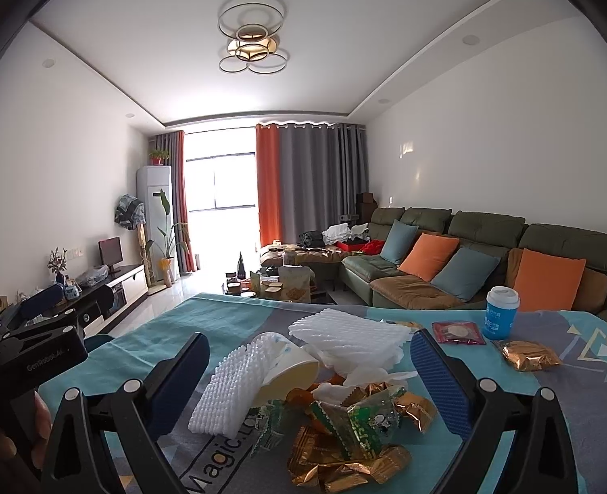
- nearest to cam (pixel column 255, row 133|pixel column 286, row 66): pixel column 286, row 66
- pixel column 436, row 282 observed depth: 1.57 m
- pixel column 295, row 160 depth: 3.78 m
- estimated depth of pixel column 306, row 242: 3.21 m
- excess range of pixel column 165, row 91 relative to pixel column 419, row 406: 2.05 m
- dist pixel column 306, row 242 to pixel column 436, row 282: 1.90 m
